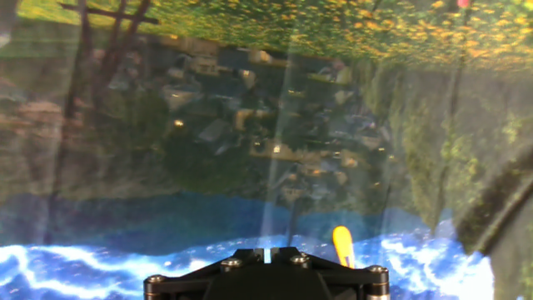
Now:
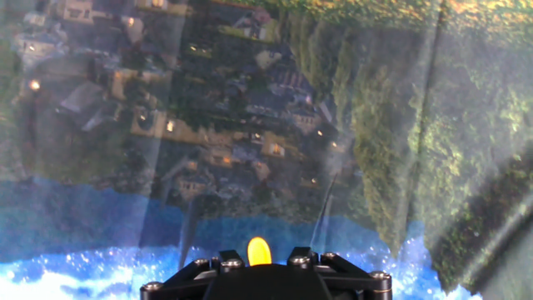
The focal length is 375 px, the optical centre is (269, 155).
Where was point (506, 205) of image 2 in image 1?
[506, 194]
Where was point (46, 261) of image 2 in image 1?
[193, 251]
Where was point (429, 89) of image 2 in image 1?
[454, 114]
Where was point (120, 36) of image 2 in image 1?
[239, 84]
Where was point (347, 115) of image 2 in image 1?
[400, 135]
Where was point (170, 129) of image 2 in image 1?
[276, 151]
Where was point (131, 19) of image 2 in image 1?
[246, 71]
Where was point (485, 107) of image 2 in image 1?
[492, 125]
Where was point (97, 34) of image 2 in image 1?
[221, 83]
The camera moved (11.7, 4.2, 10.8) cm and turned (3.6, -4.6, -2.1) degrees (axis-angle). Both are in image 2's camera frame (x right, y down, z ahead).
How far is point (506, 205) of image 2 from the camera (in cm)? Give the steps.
Same point in image 1: (506, 194)
Lens distortion: small
With the camera's turn undone = (506, 194) rotated by (-3.6, 4.6, 2.1) degrees = (551, 231)
Shift in x = 551 - 506 = 45 px
Pixels from centre = 551 - 269 = 282 px
Depth = (focal length * move right - pixels from centre * move ahead) / shift = (375 * 11.7 - 282 * 10.8) / 45 = (4387.5 - 3045.6) / 45 = 1341.9 / 45 = 29.8 cm
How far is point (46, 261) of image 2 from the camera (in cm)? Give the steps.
Same point in image 1: (193, 251)
Lens distortion: small
With the camera's turn undone = (193, 251) rotated by (-3.6, 4.6, 2.1) degrees = (219, 273)
Shift in x = 219 - 46 = 173 px
Pixels from centre = 219 - 269 = -50 px
Depth = (focal length * move right - pixels from centre * move ahead) / shift = (375 * 11.7 - (-50) * 10.8) / 173 = (4387.5 - (-540)) / 173 = 4927.5 / 173 = 28.5 cm
